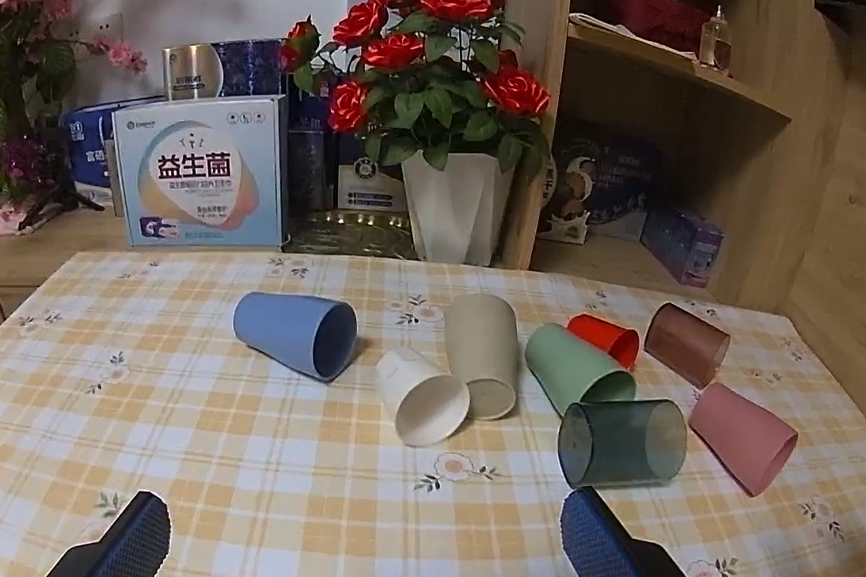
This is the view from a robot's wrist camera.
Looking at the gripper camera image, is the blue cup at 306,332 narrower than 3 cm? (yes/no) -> no
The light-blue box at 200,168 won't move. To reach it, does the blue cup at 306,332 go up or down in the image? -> up
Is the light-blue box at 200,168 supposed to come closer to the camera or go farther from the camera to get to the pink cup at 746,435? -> closer
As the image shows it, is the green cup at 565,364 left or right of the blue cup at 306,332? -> right
